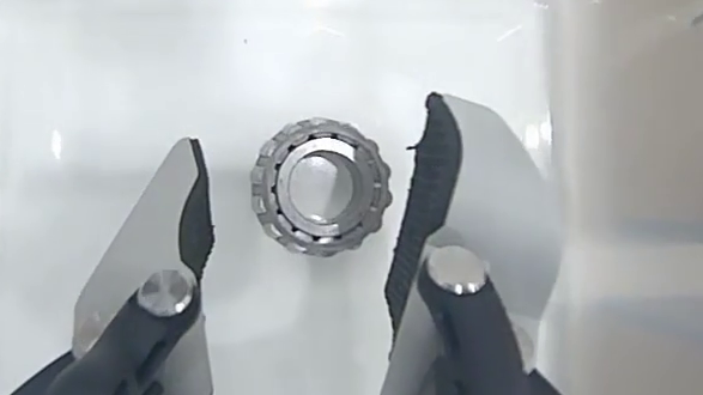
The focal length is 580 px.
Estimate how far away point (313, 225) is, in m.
0.156
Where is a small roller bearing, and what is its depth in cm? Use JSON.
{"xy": [320, 202], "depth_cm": 15.8}
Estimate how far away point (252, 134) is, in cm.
16.4
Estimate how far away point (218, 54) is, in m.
0.165
